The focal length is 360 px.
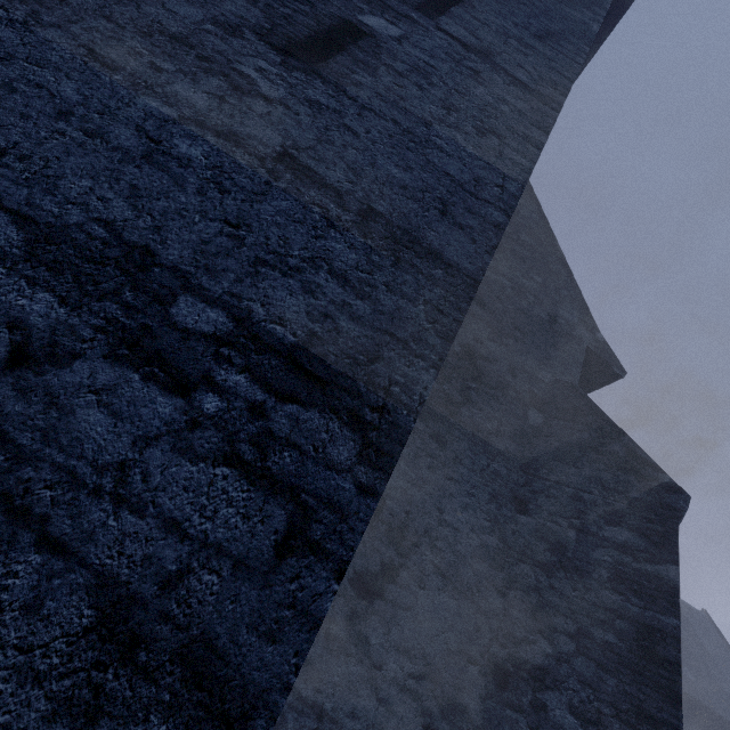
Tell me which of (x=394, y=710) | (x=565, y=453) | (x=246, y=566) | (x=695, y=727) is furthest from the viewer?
(x=695, y=727)

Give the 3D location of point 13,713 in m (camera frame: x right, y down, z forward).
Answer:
(-0.80, 0.79, 0.83)

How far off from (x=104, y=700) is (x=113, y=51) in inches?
105

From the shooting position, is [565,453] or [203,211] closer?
[203,211]

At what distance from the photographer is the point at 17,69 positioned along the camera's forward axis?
5.38 feet

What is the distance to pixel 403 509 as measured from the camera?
12.1 ft

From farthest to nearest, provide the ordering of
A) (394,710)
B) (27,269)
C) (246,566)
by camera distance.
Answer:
(394,710) > (27,269) > (246,566)

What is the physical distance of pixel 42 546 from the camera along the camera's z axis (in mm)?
966

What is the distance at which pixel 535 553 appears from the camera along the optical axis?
3672 mm

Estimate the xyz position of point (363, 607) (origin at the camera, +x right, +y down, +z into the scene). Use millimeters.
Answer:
(-15, 2145, 3230)

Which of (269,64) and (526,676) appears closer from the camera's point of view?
(269,64)

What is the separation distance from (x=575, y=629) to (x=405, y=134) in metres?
4.18

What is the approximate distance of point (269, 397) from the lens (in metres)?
1.31

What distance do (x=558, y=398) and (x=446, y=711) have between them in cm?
349

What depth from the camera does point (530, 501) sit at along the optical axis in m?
4.02

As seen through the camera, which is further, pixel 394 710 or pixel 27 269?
pixel 394 710

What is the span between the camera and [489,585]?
360cm

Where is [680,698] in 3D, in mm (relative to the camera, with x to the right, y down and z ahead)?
(2366, 2503, 2738)

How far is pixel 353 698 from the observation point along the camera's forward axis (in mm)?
2934

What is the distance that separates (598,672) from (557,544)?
3.23ft

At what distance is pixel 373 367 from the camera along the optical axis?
1.48m

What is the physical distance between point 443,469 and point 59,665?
3527 millimetres

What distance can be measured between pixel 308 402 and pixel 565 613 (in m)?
3.50
